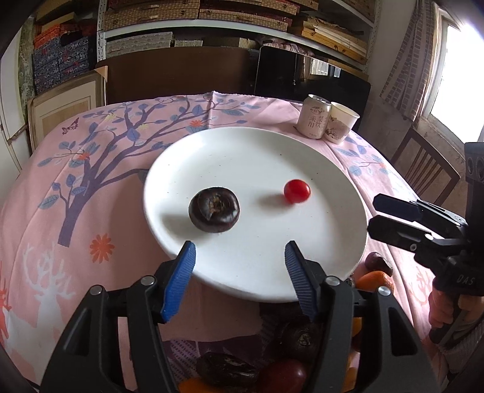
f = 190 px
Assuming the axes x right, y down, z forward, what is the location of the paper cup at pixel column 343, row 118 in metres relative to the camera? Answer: (0.224, -0.174, 0.328)
